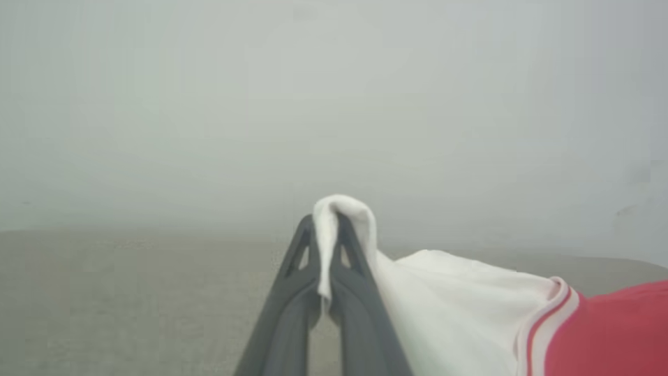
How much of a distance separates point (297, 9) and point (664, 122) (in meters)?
0.679

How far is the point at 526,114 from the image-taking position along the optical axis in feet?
1.848

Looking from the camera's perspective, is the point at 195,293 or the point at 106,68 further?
the point at 106,68

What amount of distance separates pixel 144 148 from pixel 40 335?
324mm

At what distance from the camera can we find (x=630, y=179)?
2.166 feet

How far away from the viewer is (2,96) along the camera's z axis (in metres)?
0.454

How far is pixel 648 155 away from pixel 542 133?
25.2 centimetres

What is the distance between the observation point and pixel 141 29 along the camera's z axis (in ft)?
1.433

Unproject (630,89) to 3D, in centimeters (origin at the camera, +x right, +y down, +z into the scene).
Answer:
(49.9, -16.6, 56.6)

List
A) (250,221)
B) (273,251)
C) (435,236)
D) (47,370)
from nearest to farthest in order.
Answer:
(47,370)
(273,251)
(250,221)
(435,236)

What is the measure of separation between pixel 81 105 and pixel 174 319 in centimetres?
36.8

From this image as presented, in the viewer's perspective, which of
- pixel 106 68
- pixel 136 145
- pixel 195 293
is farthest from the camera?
pixel 136 145

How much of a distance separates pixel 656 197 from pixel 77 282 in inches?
38.72

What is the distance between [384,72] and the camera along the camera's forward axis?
50.1 centimetres

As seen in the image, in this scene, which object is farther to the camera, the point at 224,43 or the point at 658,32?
the point at 658,32

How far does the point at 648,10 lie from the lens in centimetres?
50.8

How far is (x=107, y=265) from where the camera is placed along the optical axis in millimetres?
314

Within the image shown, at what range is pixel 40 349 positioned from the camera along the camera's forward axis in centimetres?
23.3

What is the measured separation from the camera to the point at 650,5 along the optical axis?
0.505 metres

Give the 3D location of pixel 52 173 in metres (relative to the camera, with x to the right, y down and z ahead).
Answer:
(-0.426, -0.022, 0.514)

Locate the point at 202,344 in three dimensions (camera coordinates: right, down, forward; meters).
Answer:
(-0.101, 0.119, 0.259)

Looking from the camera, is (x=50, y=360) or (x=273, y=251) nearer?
(x=50, y=360)

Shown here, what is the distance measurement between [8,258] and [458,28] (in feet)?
1.903
